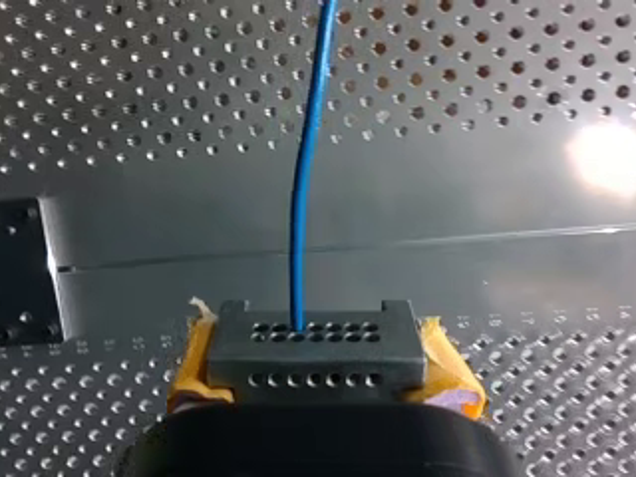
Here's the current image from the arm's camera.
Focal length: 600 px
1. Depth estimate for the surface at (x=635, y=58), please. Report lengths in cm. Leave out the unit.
35.8
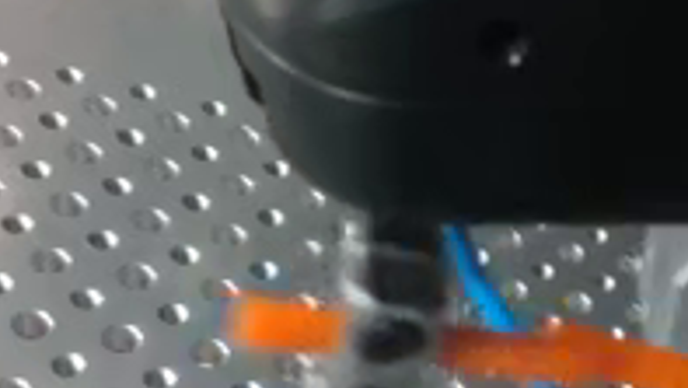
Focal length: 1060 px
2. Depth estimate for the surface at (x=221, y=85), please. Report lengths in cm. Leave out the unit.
33.3
